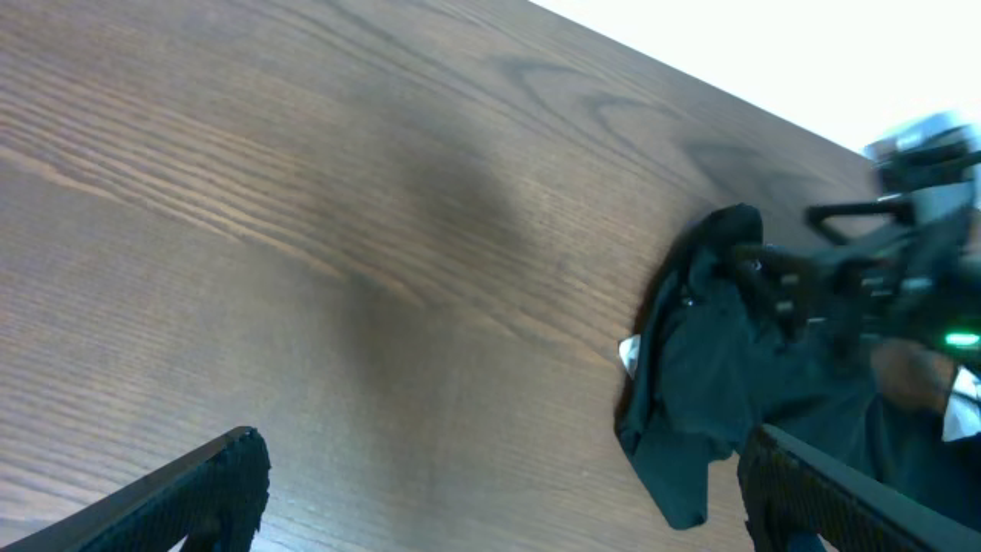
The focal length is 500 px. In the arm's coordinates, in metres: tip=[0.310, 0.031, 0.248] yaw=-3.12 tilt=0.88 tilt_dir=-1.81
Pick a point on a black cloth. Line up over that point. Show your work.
Black cloth: at (727, 381)
Spot straight below the gripper: (374, 469)
Gap right in the picture ≈ 0.263 m
Gap up in the picture ≈ 0.068 m
Picture right, in the arm's axes = (cos(yaw), sin(yaw)) = (cos(-3.12), sin(-3.12)) = (-1.000, -0.022)
Picture up, in the arm's axes = (-sin(yaw), cos(yaw)) = (0.022, -1.000)
Move = gap right × picture right + gap up × picture up = 0.263 × (-1.000, -0.022) + 0.068 × (0.022, -1.000) = (-0.262, -0.074) m
Target = tip + move = (0.310, 0.031) + (-0.262, -0.074) = (0.048, -0.043) m
Distance to move = √((-0.262)² + (-0.074)²) = 0.272 m
Already lined up (within 0.02 m)? 0.272 ≥ 0.02, so no
